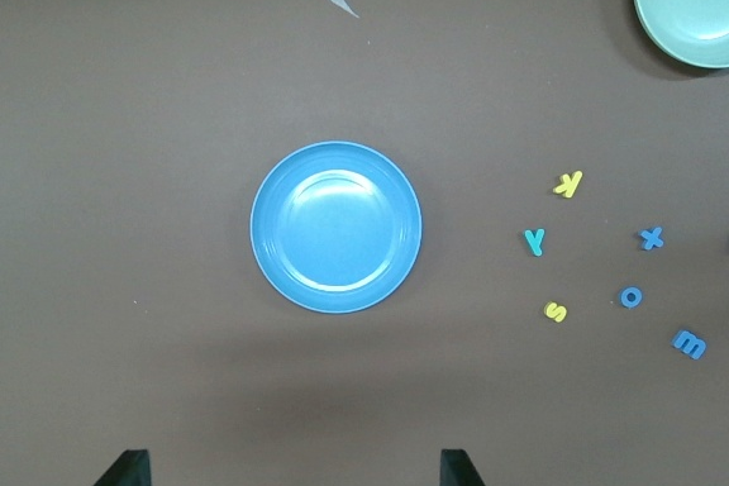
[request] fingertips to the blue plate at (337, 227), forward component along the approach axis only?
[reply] 42.5 cm.
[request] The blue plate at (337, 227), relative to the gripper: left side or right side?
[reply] Right.
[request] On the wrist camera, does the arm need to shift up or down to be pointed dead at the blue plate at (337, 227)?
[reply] Up.
